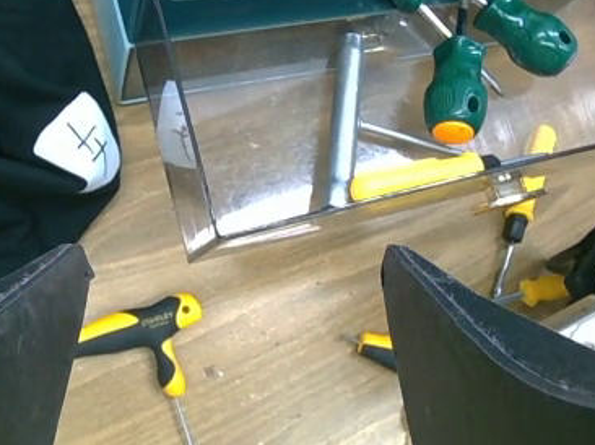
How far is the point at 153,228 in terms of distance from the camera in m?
0.39

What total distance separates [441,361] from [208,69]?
0.27 metres

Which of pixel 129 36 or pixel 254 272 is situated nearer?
pixel 129 36

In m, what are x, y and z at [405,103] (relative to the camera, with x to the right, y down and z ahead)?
(0.061, -0.069, 0.364)

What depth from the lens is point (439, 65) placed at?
1.170 ft

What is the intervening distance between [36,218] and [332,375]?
0.20 metres

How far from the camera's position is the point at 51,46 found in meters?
0.37

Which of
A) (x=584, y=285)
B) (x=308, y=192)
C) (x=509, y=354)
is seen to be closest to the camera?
(x=509, y=354)

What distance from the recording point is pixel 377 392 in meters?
0.41

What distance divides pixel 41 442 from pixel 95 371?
0.25 meters

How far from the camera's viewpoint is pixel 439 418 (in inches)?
4.29

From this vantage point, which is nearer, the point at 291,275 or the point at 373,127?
the point at 373,127

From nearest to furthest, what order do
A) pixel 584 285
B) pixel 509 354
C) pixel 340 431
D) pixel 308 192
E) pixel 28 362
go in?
pixel 509 354
pixel 28 362
pixel 308 192
pixel 584 285
pixel 340 431

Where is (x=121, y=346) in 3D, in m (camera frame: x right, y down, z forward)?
(-0.099, 0.070, 0.357)

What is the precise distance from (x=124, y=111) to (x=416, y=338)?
32.0cm

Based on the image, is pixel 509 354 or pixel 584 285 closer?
pixel 509 354

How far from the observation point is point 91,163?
323 mm

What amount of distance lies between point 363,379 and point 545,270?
0.540ft

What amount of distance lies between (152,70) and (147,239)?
0.385ft

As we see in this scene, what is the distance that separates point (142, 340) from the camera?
0.36 meters

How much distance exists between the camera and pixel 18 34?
0.36 m

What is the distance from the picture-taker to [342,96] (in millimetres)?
339

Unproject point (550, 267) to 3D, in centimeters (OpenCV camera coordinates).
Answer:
(17.7, 3.1, 46.0)
